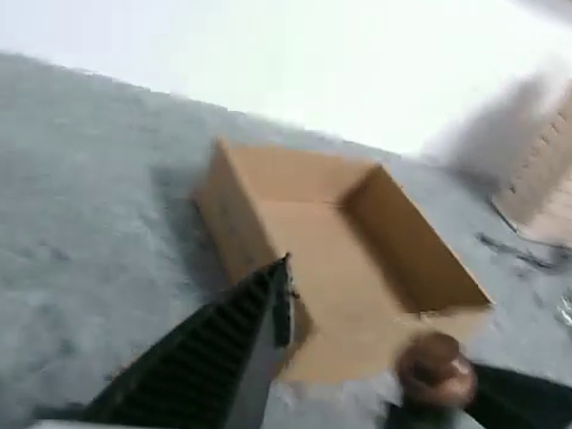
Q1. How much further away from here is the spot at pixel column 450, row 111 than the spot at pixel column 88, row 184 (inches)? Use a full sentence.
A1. The extra depth of the spot at pixel column 450, row 111 over the spot at pixel column 88, row 184 is 9.4 in.

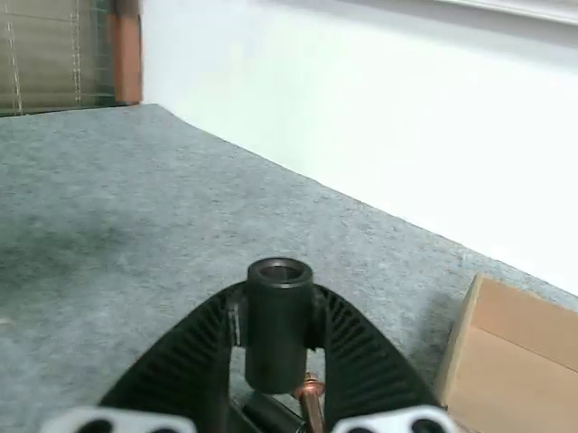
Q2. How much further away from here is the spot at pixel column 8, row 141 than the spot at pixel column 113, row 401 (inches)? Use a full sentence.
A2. The extra depth of the spot at pixel column 8, row 141 over the spot at pixel column 113, row 401 is 17.0 in.

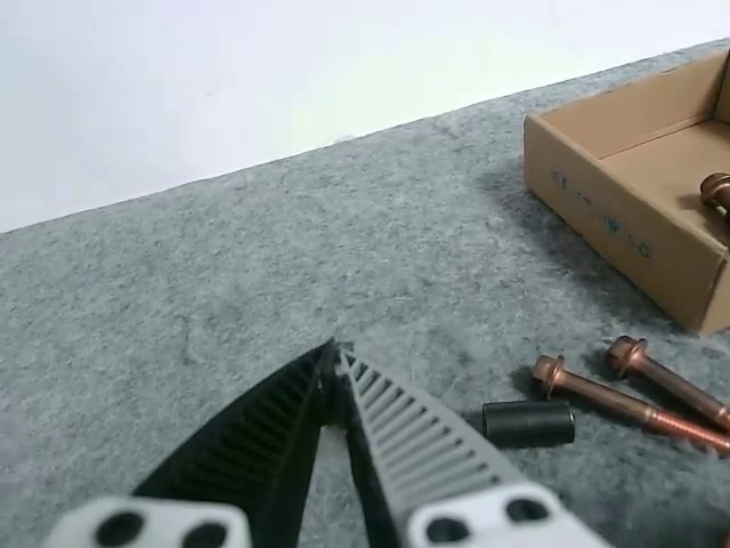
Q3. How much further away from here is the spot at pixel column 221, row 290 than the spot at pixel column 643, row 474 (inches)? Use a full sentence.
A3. The extra depth of the spot at pixel column 221, row 290 over the spot at pixel column 643, row 474 is 5.5 in.

